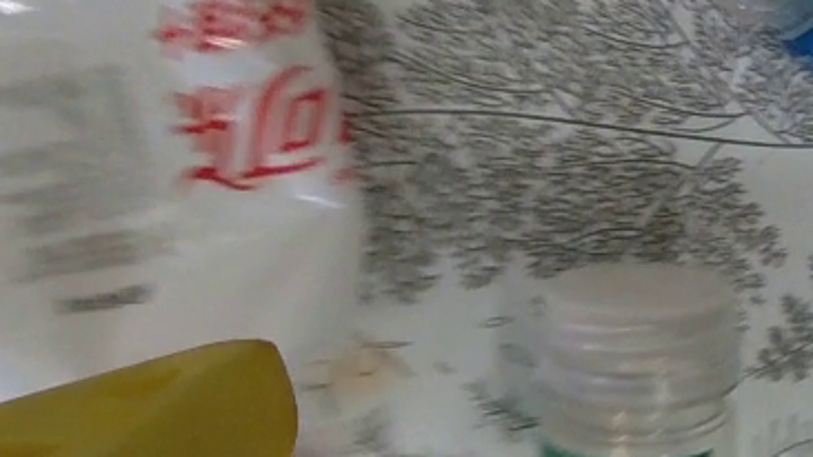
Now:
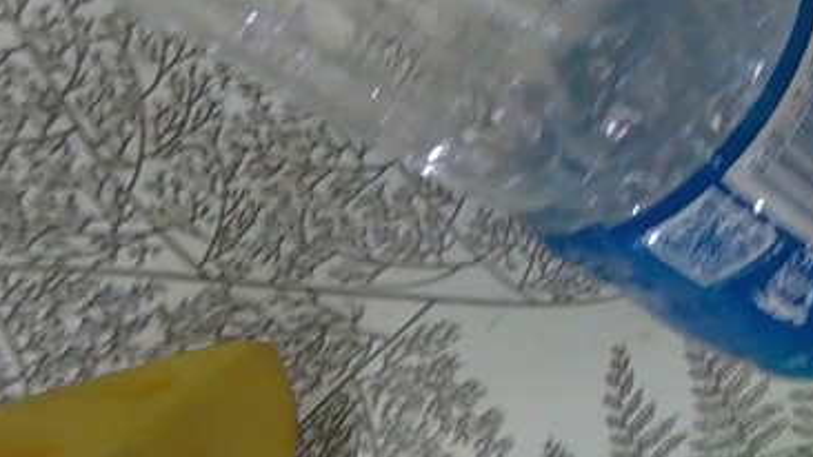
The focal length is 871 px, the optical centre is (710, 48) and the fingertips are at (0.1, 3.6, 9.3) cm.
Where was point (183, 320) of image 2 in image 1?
[568, 150]
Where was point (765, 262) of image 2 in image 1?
out of view
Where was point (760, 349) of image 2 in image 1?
out of view
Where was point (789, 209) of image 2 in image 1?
out of view
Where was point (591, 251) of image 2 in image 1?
out of view
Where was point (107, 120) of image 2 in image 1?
[517, 17]
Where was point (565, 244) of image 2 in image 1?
out of view
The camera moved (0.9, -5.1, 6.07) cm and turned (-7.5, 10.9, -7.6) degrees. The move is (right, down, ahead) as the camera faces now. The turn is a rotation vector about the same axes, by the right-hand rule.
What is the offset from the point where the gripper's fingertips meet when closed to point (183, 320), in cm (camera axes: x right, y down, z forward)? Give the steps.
Same point in image 1: (568, 150)
Lens distortion: small
Corrected for the turn = (568, 150) rotated by (7.5, -10.9, 7.6) degrees = (386, 6)
Shift in y = 6 - 320 = -314 px
Pixels from centre = 6 - 48 = -42 px
Depth = (focal length * move down - pixels from centre * move ahead) / shift = (871 * (-5.1) - (-42) * 6.07) / (-314) = (-4442.1 - (-254.94)) / (-314) = -4187.16 / (-314) = 13.3 cm
Right of the camera ~ -8.2 cm
Down from the camera ~ 4.2 cm
Offset = (right, down, depth) - fingertips = (-8.2, 4.2, 13.3) - (0.1, 3.6, 9.3) = (-8.3, 0.6, 4.0) cm
Between the fingers? no
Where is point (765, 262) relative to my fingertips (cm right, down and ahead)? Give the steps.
Same point in image 1: out of view, so can't triangulate
Estimated depth ~ 10.4 cm
Right of the camera = (x - centre x) * depth / focal length = (765 - 710) * 10.4 / 871 = 0.7 cm
Down from the camera = (y - centre y) * depth / focal length = (262 - 48) * 10.4 / 871 = 2.6 cm
Offset = (right, down, depth) - fingertips = (0.7, 2.6, 10.4) - (0.1, 3.6, 9.3) = (0.6, -1.0, 1.1) cm
Between the fingers? maybe
